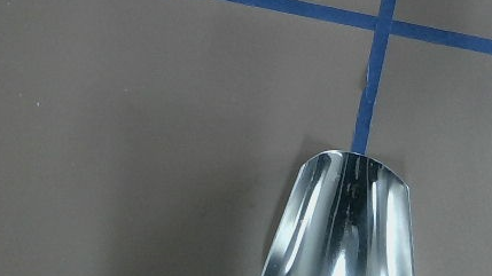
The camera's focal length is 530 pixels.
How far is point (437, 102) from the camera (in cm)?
35.7
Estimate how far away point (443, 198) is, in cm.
35.2
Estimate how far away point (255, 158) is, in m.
0.36
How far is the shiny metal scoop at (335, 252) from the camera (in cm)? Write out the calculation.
True size ≈ 8.9 cm
Edge pixels: (270, 252), (411, 252)
Apparent size = 411 - 270 = 141 px
Distance from the camera = focal length · true size / apparent size = 530 · 8.9 / 141 = 33.5 cm
